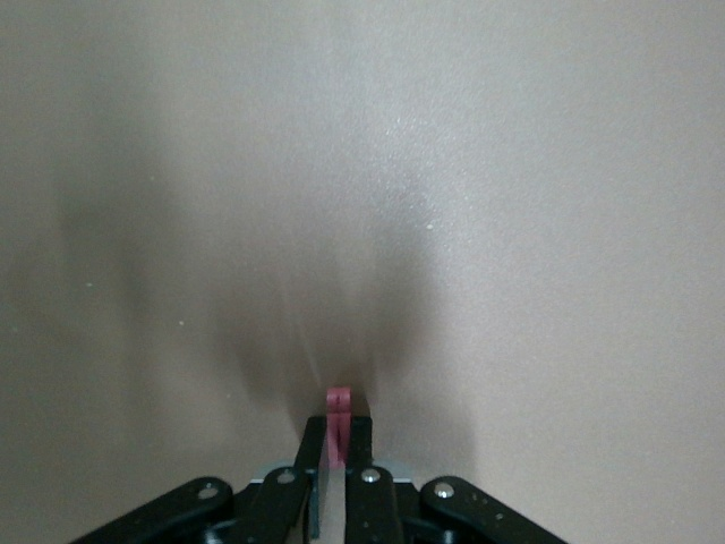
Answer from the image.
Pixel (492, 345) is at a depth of 15 cm.
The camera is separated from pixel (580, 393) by 16 cm.
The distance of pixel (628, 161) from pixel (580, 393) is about 8 cm.
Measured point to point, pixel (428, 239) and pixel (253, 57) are 8 cm apart.
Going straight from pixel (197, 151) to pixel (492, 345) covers 12 cm.
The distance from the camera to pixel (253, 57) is 14 cm.
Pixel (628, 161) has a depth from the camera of 15 cm.
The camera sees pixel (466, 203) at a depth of 15 cm.
